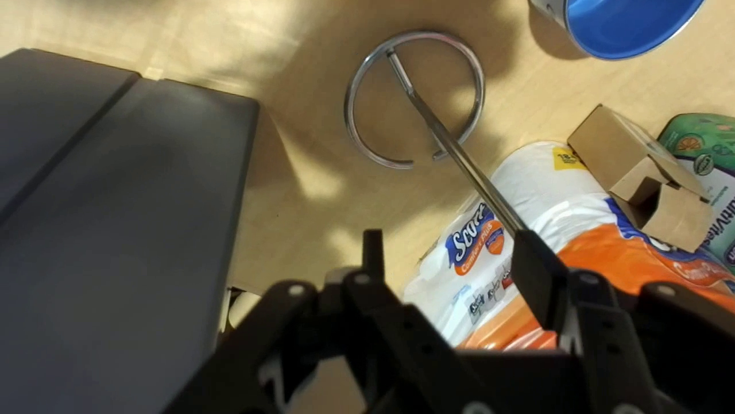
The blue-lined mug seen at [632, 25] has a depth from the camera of 0.314 m.
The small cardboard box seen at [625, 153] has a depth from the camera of 0.374 m.
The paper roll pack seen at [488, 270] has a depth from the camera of 0.415 m.
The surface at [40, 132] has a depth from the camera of 0.261 m.
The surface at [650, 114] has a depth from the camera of 0.433 m.
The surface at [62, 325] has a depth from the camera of 0.172 m.
